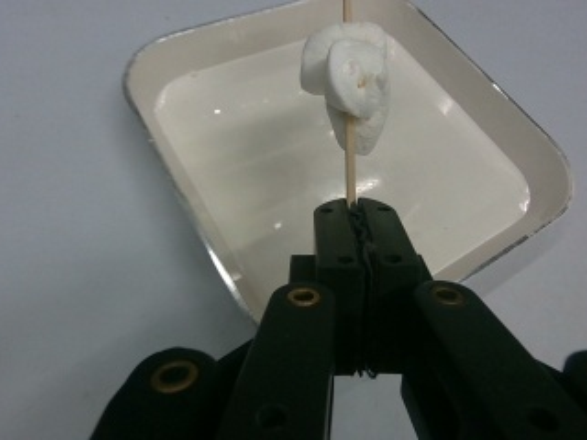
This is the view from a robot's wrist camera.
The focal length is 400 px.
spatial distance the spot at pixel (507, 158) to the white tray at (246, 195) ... 121 millimetres.
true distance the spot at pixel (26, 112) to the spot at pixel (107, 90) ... 33 millimetres.
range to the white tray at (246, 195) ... 161 millimetres.
